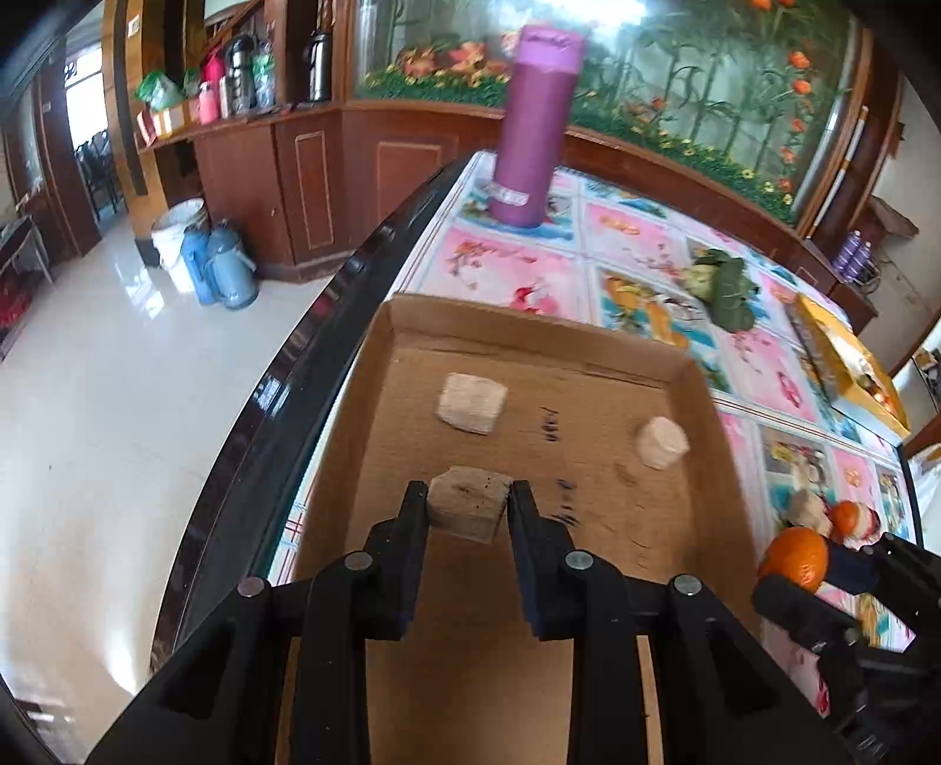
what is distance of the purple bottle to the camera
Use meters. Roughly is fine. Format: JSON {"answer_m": 0.26}
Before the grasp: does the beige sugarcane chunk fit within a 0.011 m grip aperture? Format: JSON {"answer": false}
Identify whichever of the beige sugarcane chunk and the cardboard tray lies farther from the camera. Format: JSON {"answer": "cardboard tray"}
